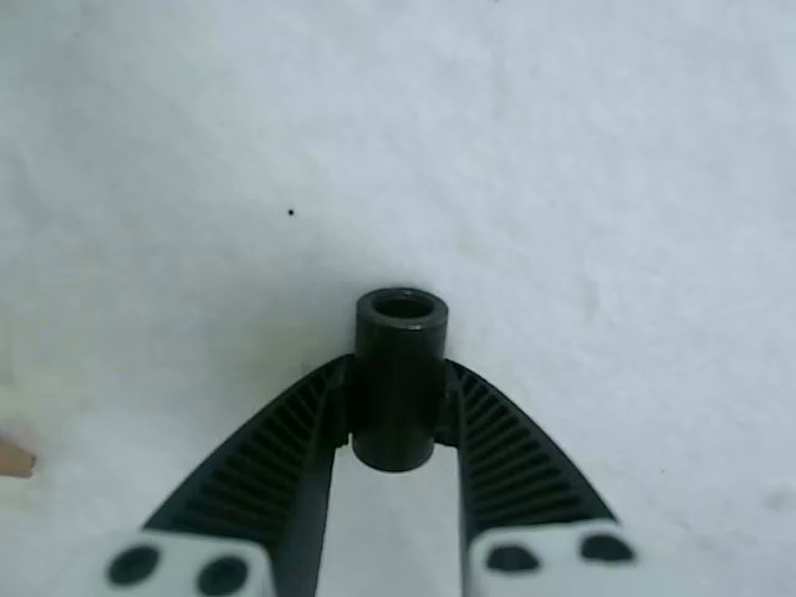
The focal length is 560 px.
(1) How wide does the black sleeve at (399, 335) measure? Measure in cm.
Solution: 2.1
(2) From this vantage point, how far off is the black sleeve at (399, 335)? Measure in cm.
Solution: 12.3
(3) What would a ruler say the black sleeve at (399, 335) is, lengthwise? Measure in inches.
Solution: 1.8
